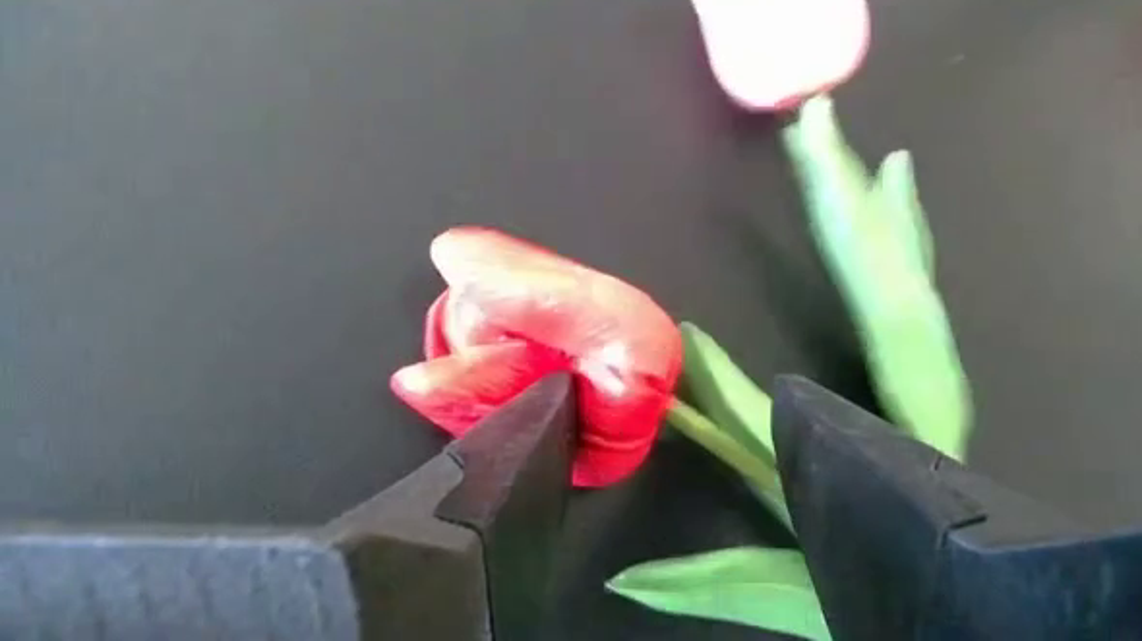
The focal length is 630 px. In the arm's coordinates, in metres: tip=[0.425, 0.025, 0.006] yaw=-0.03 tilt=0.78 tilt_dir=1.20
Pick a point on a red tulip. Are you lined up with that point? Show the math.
Red tulip: pixel (544, 353)
Going straight down, the gripper lands at: (669, 412)
Offset right in the image ≈ -0.025 m
Offset up in the image ≈ 0.006 m
Image right, in the arm's axes = (cos(yaw), sin(yaw)) = (cos(-0.03), sin(-0.03)) = (1.000, -0.030)
Image up, in the arm's axes = (-sin(yaw), cos(yaw)) = (0.030, 1.000)
Move = offset right · image right + offset up · image up = -0.025 · (1.000, -0.030) + 0.006 · (0.030, 1.000) = (-0.025, 0.007) m
New position = tip + move = (0.425, 0.025) + (-0.025, 0.007) = (0.400, 0.032) m
Length of the move = √((-0.025)² + 0.007²) = 0.026 m
Lined up (within 0.02 m)? 0.026 ≥ 0.02, so no
